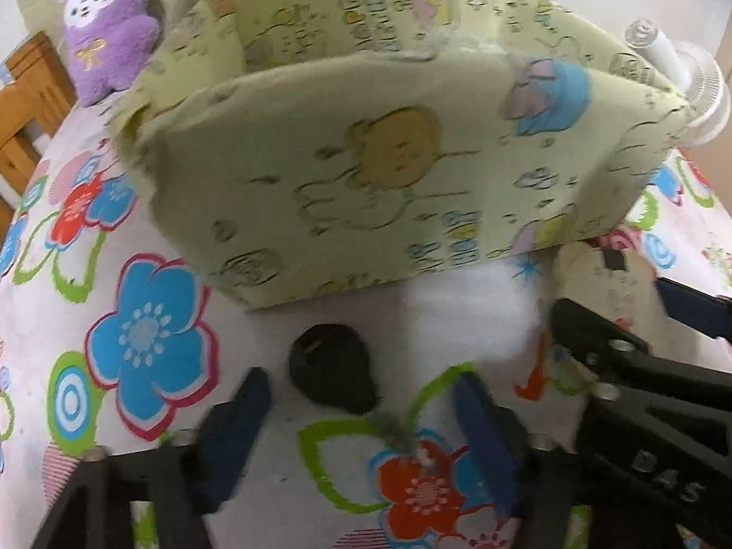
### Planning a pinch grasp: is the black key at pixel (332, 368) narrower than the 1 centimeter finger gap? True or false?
false

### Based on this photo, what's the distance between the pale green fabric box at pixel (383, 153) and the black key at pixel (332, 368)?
8 centimeters

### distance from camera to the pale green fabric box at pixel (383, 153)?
7 centimeters

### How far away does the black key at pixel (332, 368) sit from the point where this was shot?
12 centimeters

